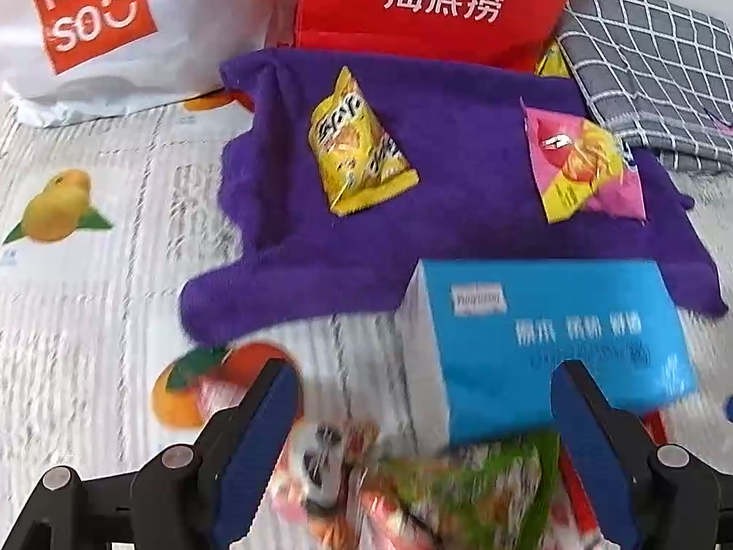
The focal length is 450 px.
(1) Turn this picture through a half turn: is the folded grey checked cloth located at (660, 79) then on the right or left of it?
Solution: Left.
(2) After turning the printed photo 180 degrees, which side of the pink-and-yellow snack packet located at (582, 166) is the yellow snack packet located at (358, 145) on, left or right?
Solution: Right.
